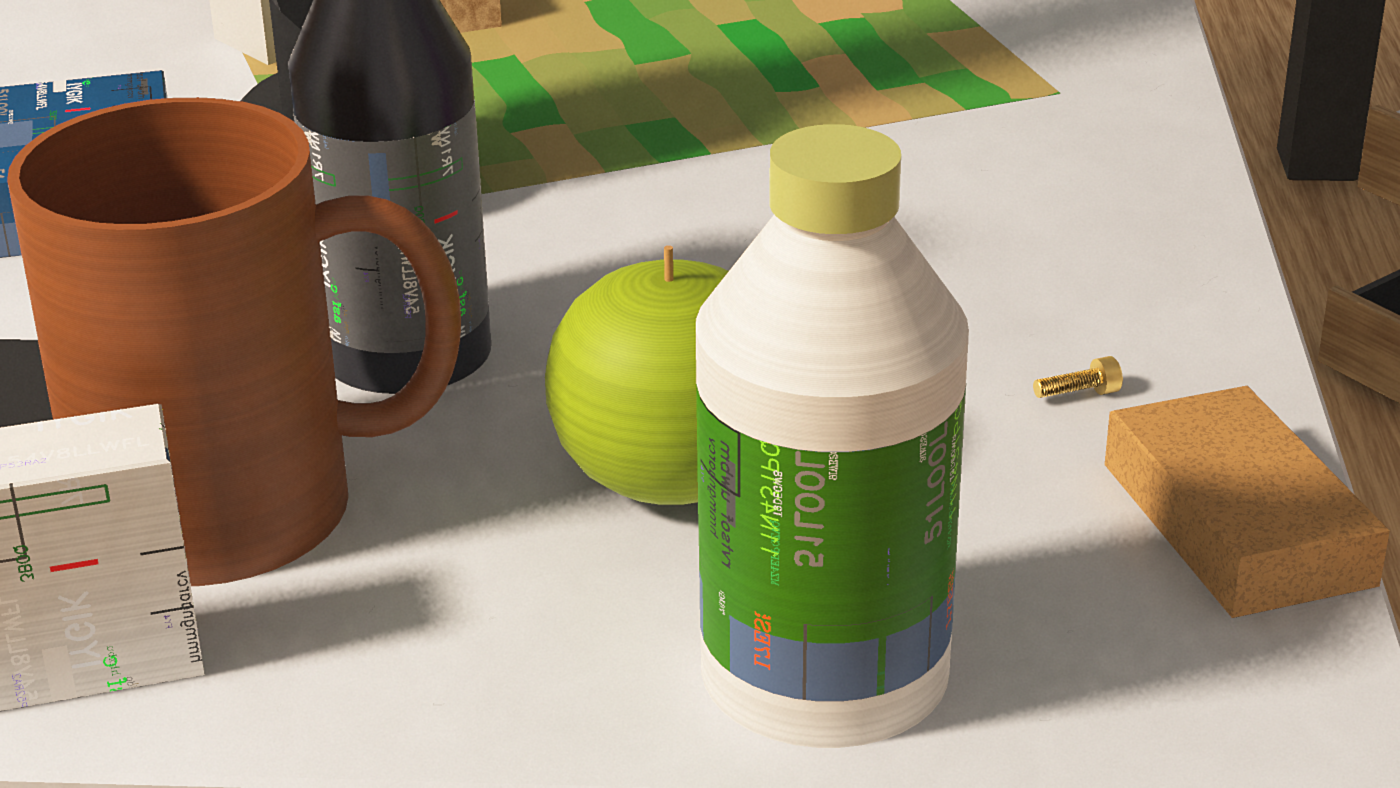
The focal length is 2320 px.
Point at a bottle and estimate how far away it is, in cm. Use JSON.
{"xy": [829, 457], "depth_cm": 53.3}
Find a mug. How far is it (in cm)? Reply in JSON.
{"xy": [214, 312], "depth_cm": 59.8}
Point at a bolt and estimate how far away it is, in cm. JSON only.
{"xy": [1094, 377], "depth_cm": 71.3}
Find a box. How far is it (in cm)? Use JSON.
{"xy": [1245, 501], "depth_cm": 63.3}
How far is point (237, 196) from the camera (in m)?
0.658
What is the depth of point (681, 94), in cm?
90.8
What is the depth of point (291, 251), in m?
0.609
